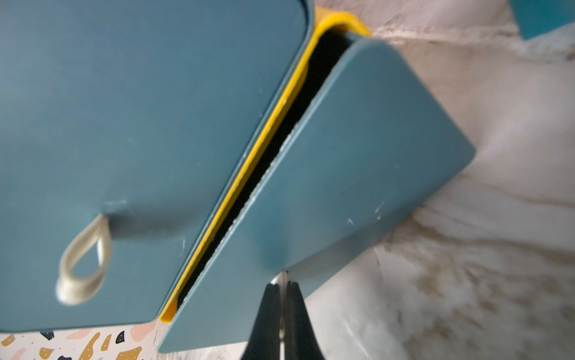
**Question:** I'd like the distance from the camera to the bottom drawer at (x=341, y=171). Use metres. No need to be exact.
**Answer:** About 0.06 metres.

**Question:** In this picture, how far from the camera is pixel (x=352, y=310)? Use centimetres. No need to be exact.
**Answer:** About 10 centimetres.

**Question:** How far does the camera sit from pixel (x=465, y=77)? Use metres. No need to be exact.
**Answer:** About 0.09 metres.

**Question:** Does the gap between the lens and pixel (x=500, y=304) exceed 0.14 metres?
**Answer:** No.

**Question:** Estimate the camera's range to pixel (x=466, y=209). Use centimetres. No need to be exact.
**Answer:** About 8 centimetres.

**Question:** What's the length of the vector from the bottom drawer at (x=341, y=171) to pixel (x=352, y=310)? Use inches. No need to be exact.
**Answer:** About 3 inches.

